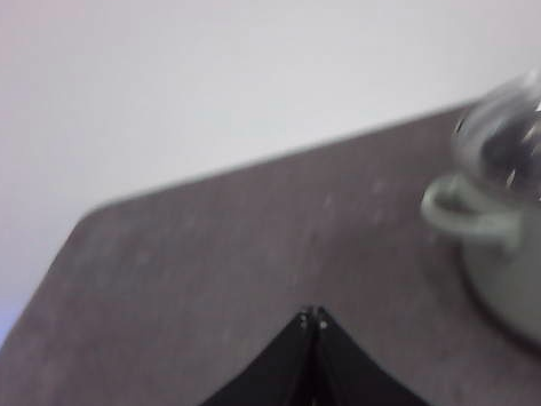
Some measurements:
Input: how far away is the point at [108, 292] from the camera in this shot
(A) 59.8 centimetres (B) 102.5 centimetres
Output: A
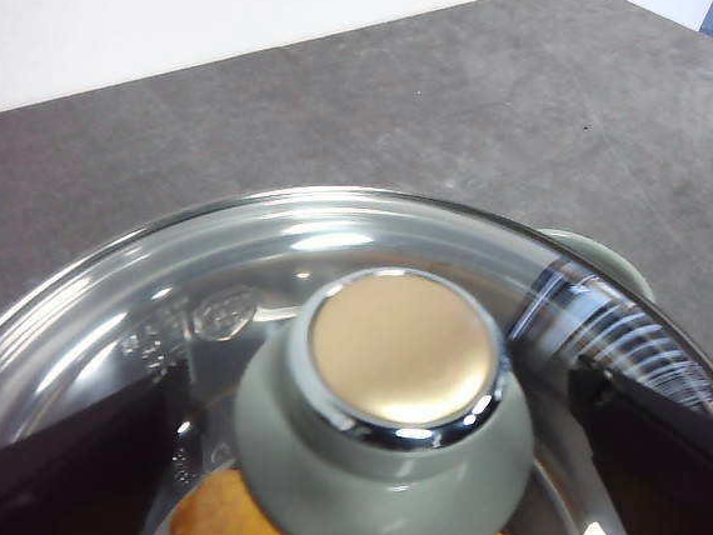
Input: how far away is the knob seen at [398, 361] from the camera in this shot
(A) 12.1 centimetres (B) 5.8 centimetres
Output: A
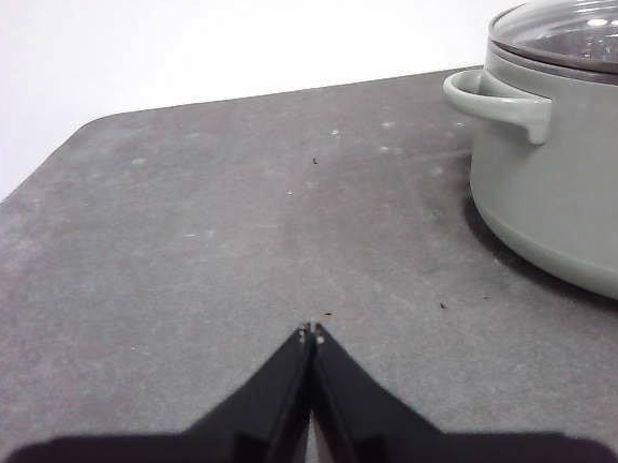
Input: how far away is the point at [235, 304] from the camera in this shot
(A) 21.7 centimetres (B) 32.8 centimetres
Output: B
